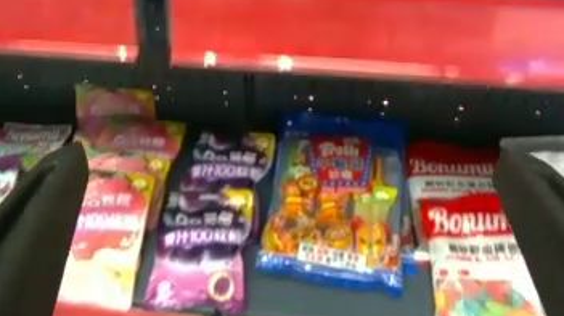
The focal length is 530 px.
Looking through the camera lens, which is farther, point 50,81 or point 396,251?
point 50,81

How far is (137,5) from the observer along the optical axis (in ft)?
0.81

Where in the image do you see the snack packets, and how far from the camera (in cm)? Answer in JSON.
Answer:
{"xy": [328, 202], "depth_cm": 60.0}

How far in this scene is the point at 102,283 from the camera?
0.55 m

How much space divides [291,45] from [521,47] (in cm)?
10.3

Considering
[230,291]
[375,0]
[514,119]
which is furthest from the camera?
[514,119]

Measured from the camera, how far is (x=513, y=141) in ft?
2.26

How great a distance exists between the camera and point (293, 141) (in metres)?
0.65

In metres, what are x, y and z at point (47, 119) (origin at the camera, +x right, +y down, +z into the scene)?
(-0.345, -0.056, 0.755)

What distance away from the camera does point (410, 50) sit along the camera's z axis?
0.808ft

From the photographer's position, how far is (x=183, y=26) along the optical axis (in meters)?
0.25

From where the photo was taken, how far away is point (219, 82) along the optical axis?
68.7 centimetres

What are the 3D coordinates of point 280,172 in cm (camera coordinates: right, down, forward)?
(-0.3, 1.8, 62.3)

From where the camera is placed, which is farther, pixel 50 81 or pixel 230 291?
pixel 50 81

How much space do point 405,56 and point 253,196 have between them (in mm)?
395

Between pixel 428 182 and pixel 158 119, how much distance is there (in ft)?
1.21

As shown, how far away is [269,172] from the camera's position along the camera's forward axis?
2.116ft

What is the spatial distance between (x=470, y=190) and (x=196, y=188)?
323 millimetres
